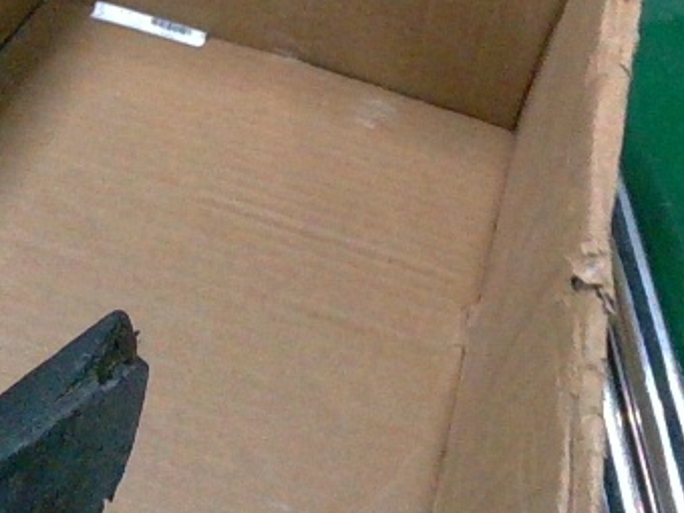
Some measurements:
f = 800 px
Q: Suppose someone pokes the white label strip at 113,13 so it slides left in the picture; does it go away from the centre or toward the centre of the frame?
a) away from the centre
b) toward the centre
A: a) away from the centre
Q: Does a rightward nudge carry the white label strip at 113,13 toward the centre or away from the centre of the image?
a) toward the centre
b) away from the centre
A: a) toward the centre
